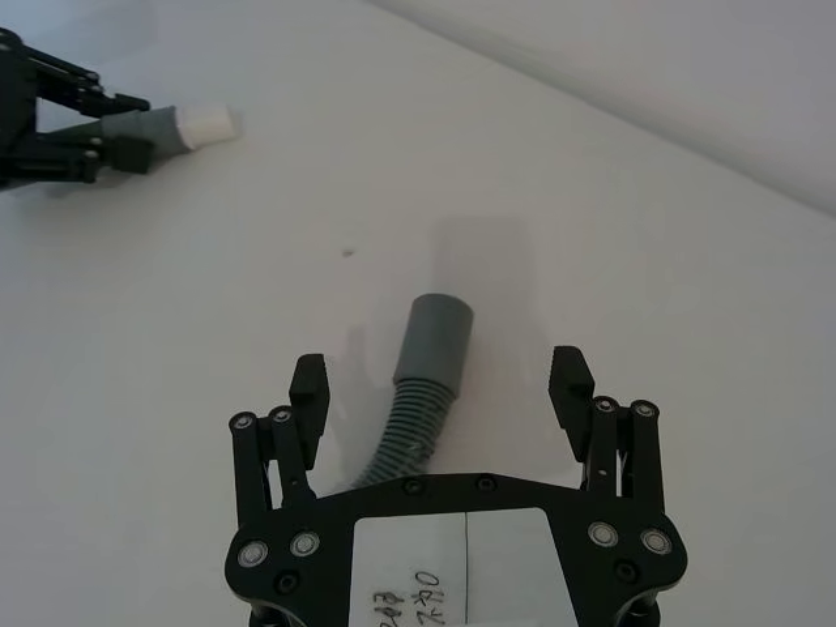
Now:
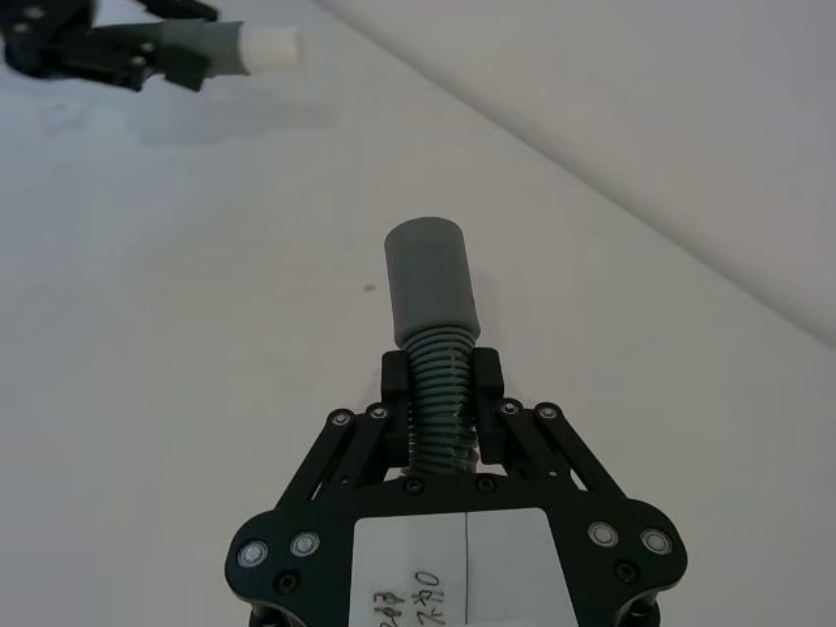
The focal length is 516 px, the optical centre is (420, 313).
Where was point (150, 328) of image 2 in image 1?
[147, 321]
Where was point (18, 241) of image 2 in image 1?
[13, 249]
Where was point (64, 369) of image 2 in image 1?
[68, 372]
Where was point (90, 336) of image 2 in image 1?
[90, 336]
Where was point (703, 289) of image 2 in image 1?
[736, 209]
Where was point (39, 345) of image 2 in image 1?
[43, 351]
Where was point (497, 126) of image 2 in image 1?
[488, 59]
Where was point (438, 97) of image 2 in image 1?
[422, 37]
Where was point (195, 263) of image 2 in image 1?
[184, 249]
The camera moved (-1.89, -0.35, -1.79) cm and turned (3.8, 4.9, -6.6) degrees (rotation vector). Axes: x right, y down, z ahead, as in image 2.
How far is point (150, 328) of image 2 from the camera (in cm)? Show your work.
Same point in image 1: (147, 321)
Lens distortion: small
With the camera's turn undone = (147, 321) rotated by (-3.8, -4.9, 6.6) degrees = (86, 321)
Parallax in x = 86 - 150 = -64 px
Pixels from centre = 86 - 420 = -334 px
Depth = (focal length · move right - pixels from centre · move ahead) / parallax = (516 · (-1.89) - (-334) · (-1.79)) / (-64) = (-975.24 - 597.86) / (-64) = -1573.1 / (-64) = 24.6 cm
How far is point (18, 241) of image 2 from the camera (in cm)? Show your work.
Same point in image 1: (13, 249)
Lens distortion: small
With the camera's turn undone = (13, 249) rotated by (-3.8, -4.9, 6.6) degrees = (-50, 228)
Parallax in x = -50 - 18 = -68 px
Pixels from centre = -50 - 420 = -470 px
Depth = (focal length · move right - pixels from centre · move ahead) / parallax = (516 · (-1.89) - (-470) · (-1.79)) / (-68) = (-975.24 - 841.3) / (-68) = -1816.54 / (-68) = 26.7 cm
